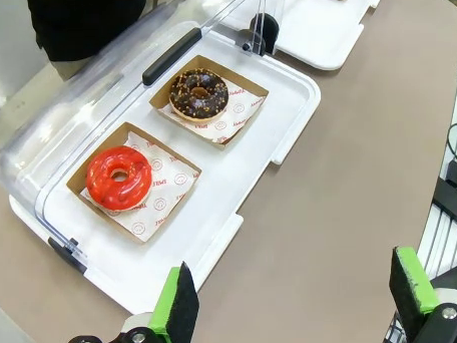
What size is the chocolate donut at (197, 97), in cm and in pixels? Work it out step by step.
True size: about 9.1 cm
Edges: (169, 95), (227, 95)
Size in the image = 227 - 169 = 58 px
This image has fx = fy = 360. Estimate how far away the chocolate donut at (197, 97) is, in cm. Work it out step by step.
Distance from the camera = focal length * true size / size in the image = 360 * 9.1 / 58 = 56.5 cm
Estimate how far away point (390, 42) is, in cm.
73.9
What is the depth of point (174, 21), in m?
0.405
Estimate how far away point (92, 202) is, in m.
0.458
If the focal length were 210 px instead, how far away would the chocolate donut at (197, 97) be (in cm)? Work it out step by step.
Distance from the camera = focal length * true size / size in the image = 210 * 9.1 / 58 = 32.9 cm
